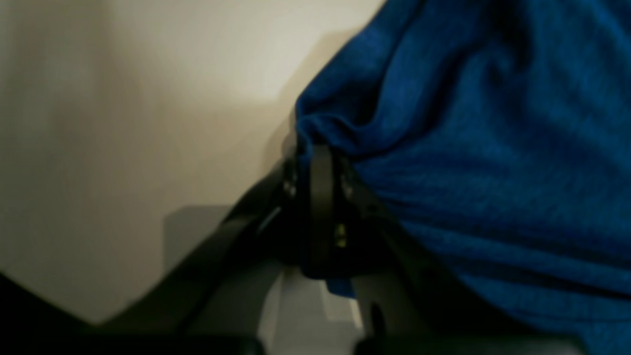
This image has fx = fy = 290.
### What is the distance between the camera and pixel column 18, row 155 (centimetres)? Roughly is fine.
Roughly 14 centimetres from the viewpoint.

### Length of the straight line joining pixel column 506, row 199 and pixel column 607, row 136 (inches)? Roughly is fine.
I get 2 inches.

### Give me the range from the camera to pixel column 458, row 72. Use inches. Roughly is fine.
It's about 5 inches away.

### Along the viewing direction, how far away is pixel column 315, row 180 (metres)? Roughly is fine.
Looks like 0.10 metres.

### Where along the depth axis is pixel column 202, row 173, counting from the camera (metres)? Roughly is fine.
Its depth is about 0.13 metres.

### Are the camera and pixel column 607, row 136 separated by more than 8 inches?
no

